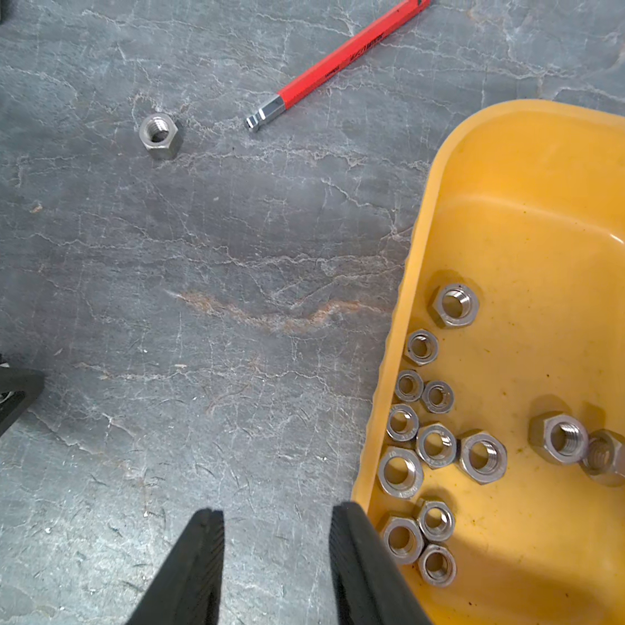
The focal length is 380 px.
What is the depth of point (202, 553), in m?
0.082
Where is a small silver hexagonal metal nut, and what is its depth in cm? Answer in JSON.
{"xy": [160, 137], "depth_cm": 25.6}
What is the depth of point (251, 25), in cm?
27.0
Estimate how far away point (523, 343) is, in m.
0.222
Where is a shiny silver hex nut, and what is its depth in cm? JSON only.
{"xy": [610, 463], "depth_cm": 19.0}
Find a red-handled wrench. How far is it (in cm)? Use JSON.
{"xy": [328, 61], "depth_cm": 25.2}
